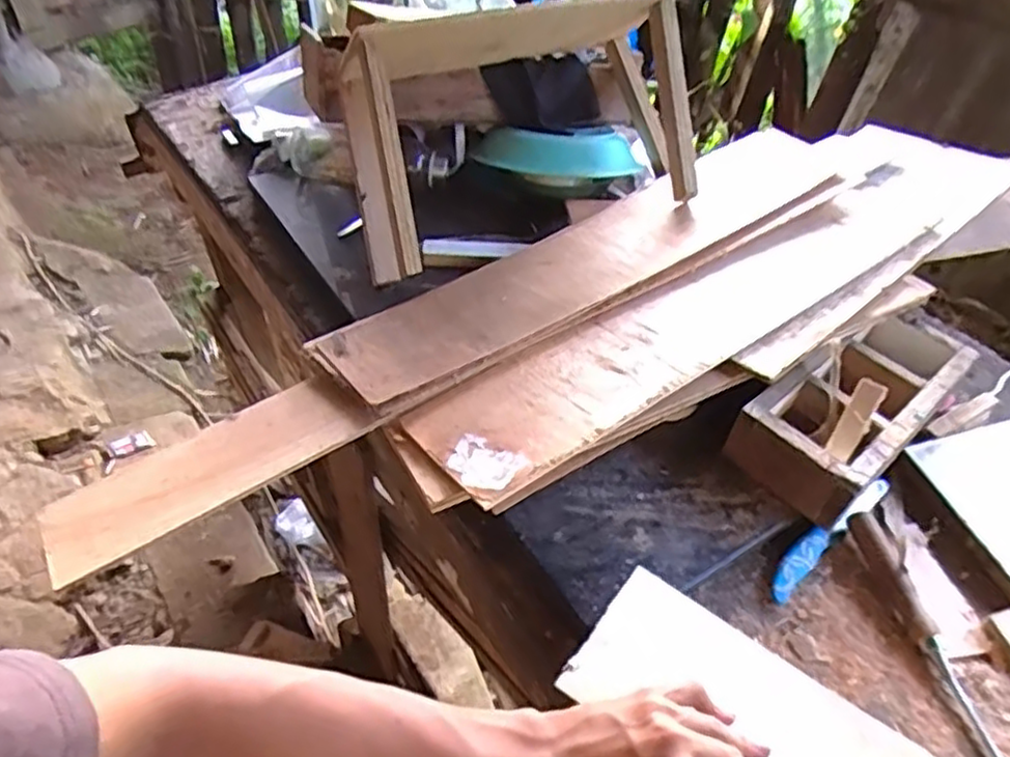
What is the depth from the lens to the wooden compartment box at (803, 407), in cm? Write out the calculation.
Edges: (766, 489), (929, 327)
Real size parallel to the image plane ≈ 20.5 cm
Size in the image = √((929 − 766)² + (489 − 327)²) = 230 px
Focal length ≈ 730 px
Depth = focal length × real size ÷ size in the image = 730 × 20.5 ÷ 230 = 65.1 cm
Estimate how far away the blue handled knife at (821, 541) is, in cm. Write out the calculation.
Edges: (883, 478), (771, 599)
Real size parallel to the image plane ≈ 13.9 cm
Size in the image = √((883 − 771)² + (599 − 478)²) = 165 px
Depth = focal length × real size ÷ size in the image = 730 × 13.9 ÷ 165 = 61.5 cm
